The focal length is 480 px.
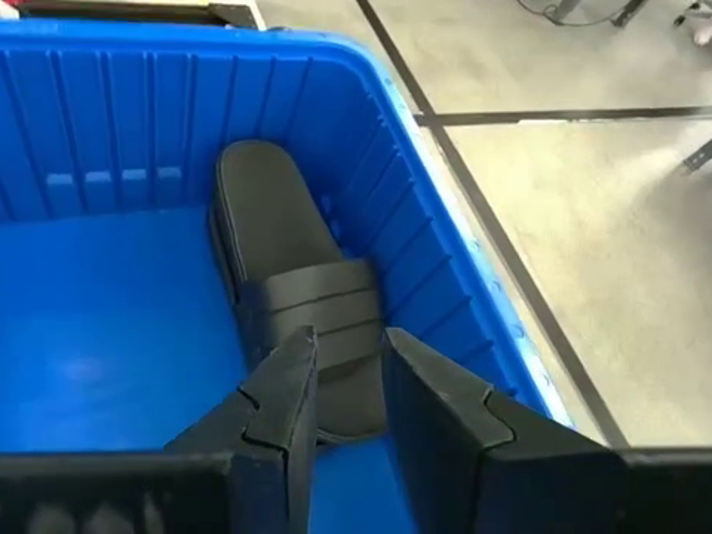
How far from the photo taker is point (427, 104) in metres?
2.325

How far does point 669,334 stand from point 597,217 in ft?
1.881

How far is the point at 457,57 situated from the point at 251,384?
2875 mm

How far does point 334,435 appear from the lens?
1.210 feet

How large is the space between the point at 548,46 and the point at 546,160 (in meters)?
1.110

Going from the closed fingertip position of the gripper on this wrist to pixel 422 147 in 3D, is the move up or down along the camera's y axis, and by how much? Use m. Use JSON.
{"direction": "up", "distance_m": 0.109}

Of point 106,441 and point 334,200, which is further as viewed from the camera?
point 334,200

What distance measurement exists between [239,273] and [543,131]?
247.1cm

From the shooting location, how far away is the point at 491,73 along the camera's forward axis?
2.657 m

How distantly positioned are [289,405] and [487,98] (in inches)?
105.51

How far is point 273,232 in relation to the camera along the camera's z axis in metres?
0.398

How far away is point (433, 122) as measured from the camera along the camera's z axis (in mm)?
2256

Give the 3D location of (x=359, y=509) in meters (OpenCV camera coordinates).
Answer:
(0.002, 0.196, 0.392)

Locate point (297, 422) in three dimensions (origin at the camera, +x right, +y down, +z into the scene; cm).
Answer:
(-0.8, 2.1, 6.5)

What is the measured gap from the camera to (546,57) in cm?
295.9

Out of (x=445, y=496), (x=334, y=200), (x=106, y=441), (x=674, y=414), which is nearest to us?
(x=445, y=496)

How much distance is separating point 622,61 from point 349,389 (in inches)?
143.29

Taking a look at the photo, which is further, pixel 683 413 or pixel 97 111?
pixel 683 413

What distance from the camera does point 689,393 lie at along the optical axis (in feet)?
6.117

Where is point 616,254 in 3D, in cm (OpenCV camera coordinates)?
(110.6, -5.5, 215.1)

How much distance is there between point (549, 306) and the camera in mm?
1857

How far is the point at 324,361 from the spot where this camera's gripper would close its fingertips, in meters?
0.254

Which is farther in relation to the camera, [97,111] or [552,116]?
[552,116]

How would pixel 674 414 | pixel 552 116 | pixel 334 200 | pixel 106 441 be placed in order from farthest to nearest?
pixel 552 116
pixel 674 414
pixel 334 200
pixel 106 441

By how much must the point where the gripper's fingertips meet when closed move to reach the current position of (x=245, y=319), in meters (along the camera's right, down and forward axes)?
(-0.092, 0.025, 0.278)

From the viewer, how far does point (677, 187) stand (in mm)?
2603

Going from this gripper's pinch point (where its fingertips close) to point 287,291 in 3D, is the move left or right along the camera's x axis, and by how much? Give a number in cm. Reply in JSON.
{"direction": "left", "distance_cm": 5.3}
